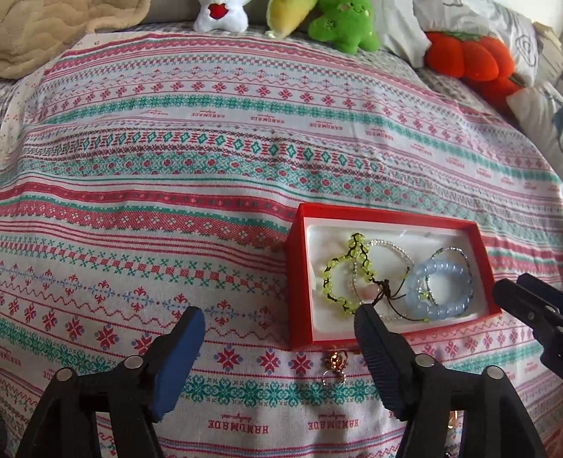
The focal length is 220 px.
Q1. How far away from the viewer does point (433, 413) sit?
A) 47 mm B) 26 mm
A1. A)

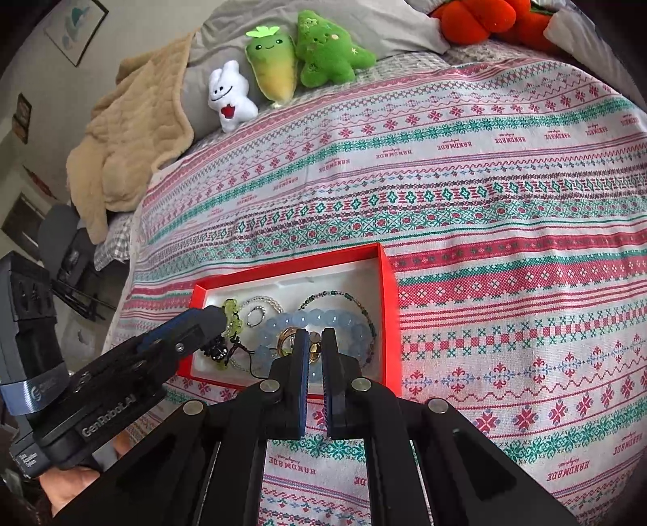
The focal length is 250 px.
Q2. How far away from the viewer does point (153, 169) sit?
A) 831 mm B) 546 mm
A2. B)

